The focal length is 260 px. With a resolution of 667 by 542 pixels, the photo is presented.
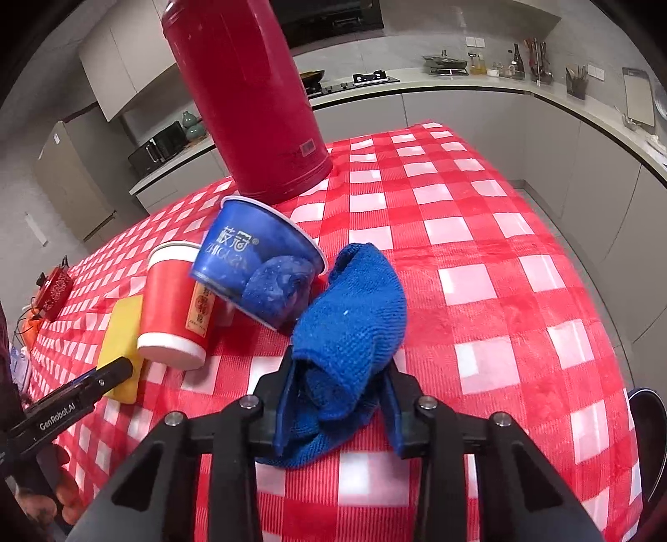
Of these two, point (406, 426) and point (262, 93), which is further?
point (262, 93)

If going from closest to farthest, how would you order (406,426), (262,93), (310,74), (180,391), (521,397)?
(406,426) < (521,397) < (180,391) < (262,93) < (310,74)

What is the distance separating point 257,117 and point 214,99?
0.053 m

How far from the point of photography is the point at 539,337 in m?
0.113

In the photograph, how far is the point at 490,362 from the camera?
0.382 ft

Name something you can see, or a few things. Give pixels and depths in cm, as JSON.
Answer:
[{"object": "red cup", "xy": [175, 308], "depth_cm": 14.5}, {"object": "blue cup", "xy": [254, 258], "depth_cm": 12.7}, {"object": "crumpled blue cloth", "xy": [354, 324], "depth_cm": 8.8}]

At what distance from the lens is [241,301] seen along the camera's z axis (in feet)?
0.412

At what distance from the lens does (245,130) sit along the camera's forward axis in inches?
8.71

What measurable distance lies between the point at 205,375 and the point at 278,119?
25.1 centimetres

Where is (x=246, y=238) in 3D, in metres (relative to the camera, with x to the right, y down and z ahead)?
(-0.047, -0.026, 0.128)

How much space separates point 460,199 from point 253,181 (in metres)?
0.225

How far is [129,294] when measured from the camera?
0.898 feet

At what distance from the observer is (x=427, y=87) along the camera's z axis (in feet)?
3.406

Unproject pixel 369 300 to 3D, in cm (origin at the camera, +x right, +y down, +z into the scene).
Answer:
(1.3, 0.5, 10.2)

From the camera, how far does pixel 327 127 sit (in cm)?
126.4

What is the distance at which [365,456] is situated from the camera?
0.106m

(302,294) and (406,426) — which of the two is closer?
(406,426)

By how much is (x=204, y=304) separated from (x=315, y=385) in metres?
0.112
